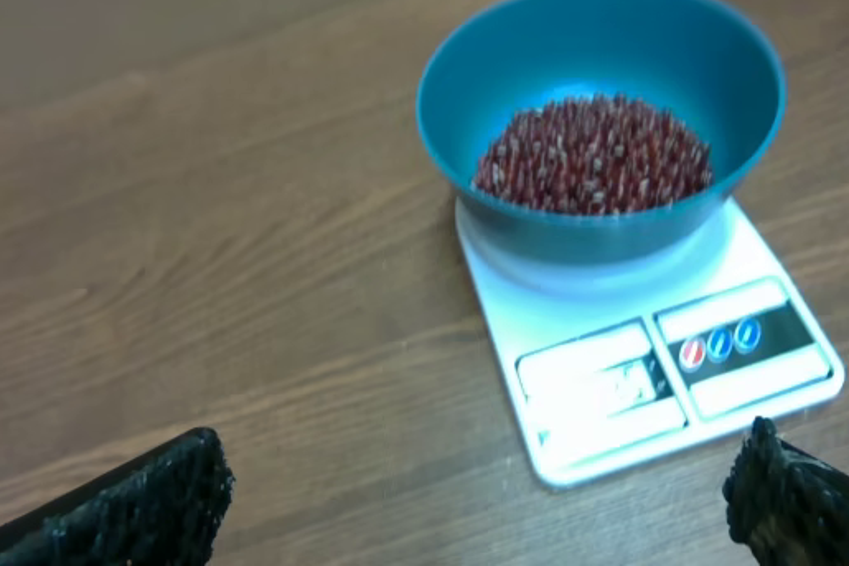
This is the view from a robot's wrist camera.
> Would the gripper still be short of the white scale at <661, 345> after advancing 350 mm in the direction it points?
no
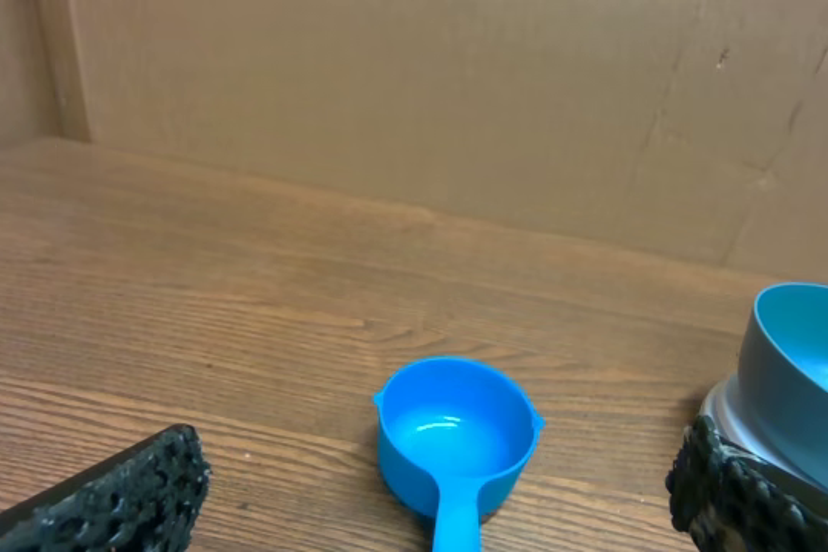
> Would the gripper still be short of the bright blue bowl at <459, 420> after advancing 380 mm in the direction it points?
no
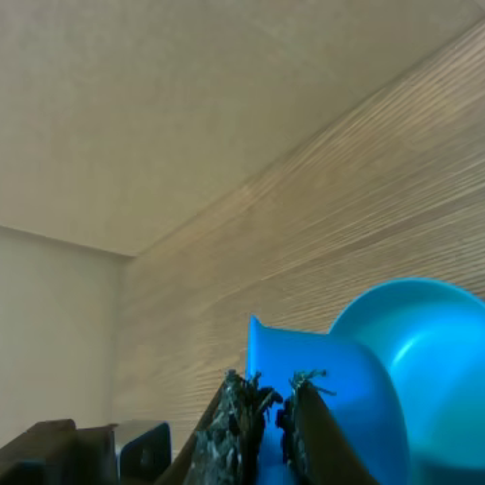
> Would the gripper still be short of the bright blue bowl at <451, 354> after advancing 100 mm in the direction it points?
yes
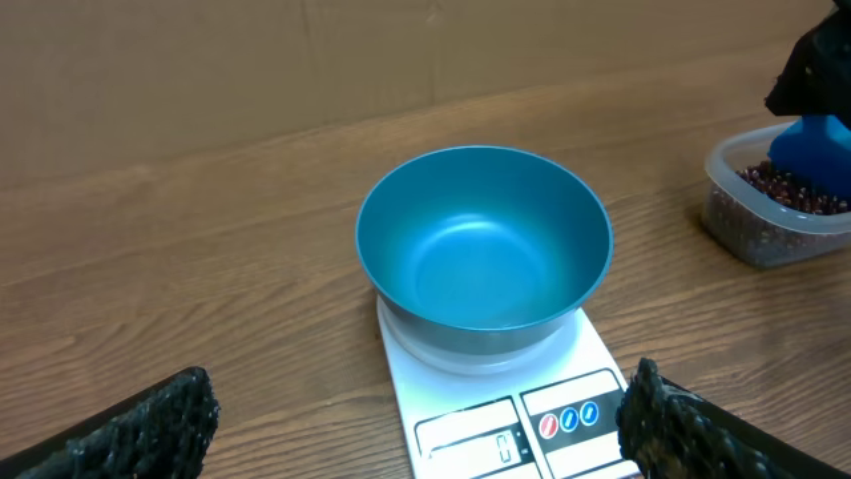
> Would the gripper still be short of the bright blue bowl at <483, 234> after advancing 500 mm in the direction it points?
no
